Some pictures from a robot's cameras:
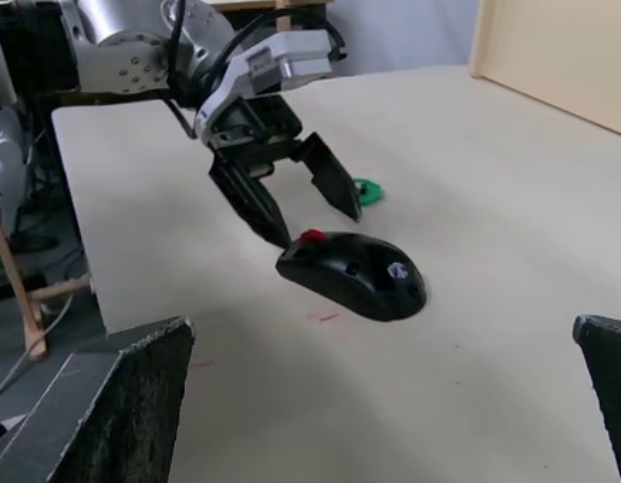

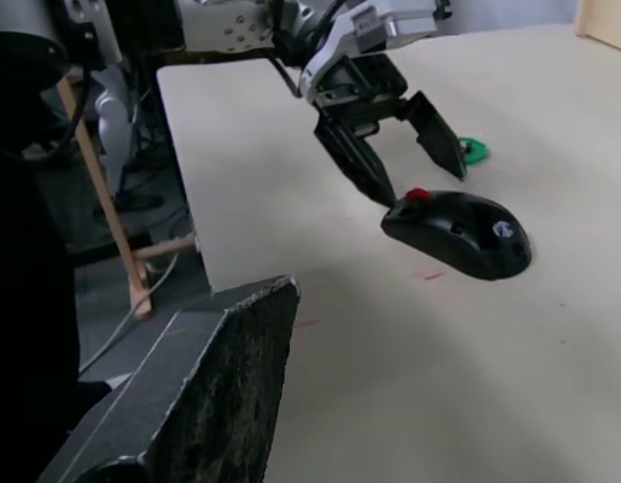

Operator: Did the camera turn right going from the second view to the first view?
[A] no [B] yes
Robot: B
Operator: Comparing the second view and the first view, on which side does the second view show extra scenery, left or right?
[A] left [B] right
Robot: A
